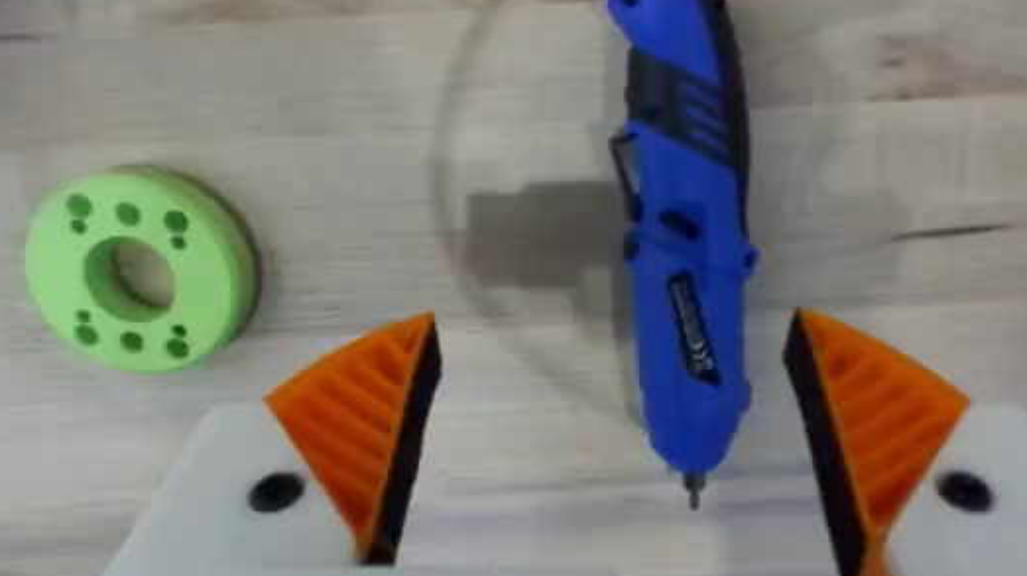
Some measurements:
Operator: Across, is the bright green holed plastic disc bigger than 3.8 centimeters?
[A] Yes
[B] No
Robot: A
Operator: distance camera the bright green holed plastic disc
[A] 3 centimeters
[B] 29 centimeters
[C] 14 centimeters
[D] 7 centimeters
Robot: B
